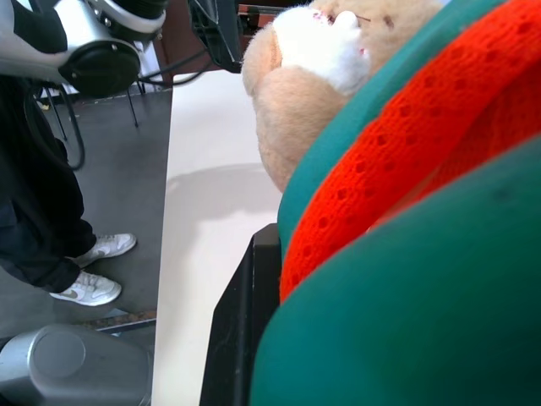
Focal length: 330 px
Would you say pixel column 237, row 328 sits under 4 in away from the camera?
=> Yes.
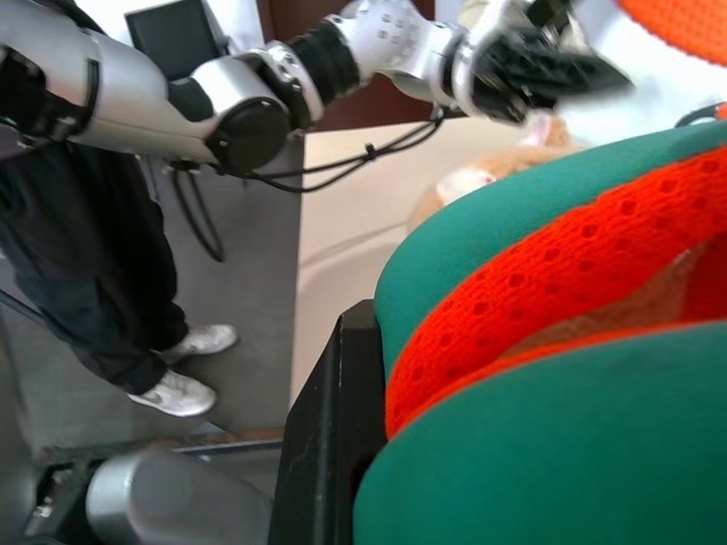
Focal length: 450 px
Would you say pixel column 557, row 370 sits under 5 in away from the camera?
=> Yes.
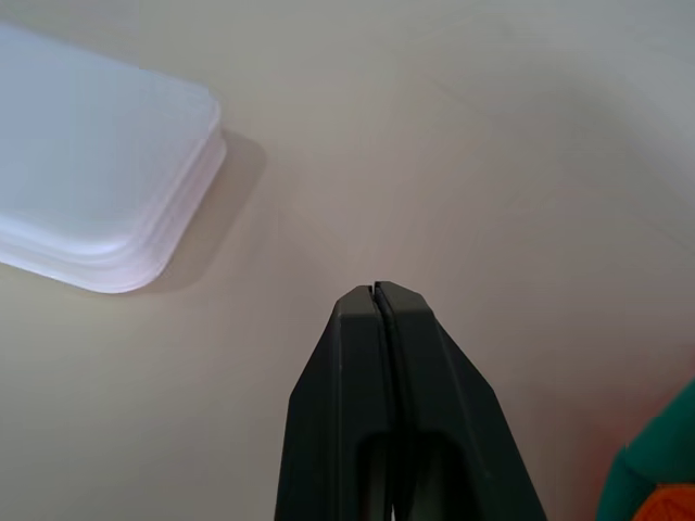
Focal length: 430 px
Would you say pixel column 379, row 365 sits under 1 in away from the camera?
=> No.
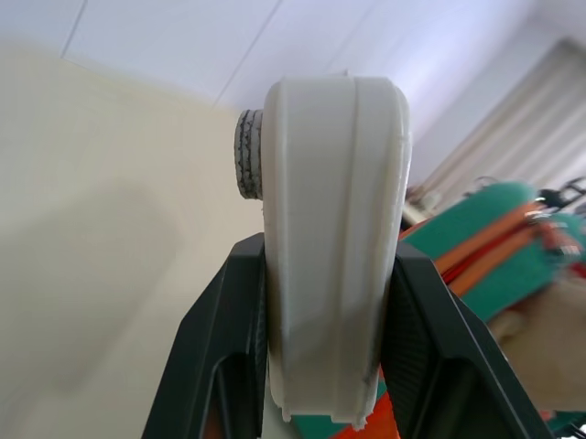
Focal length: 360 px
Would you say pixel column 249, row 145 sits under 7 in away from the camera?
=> Yes.
